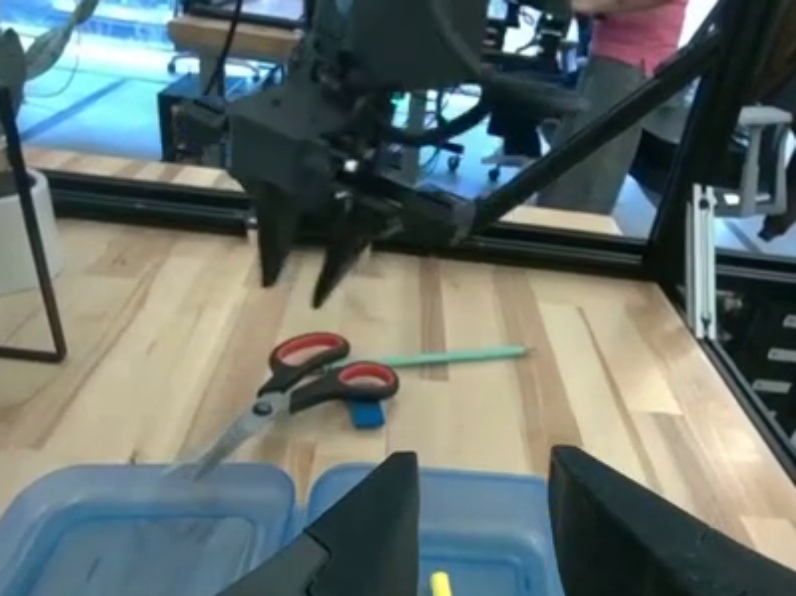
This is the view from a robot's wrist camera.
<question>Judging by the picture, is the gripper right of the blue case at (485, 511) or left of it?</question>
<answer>left</answer>
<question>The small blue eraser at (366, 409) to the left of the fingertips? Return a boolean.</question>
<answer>True</answer>
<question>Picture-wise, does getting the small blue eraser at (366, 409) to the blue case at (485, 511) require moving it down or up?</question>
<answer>down</answer>
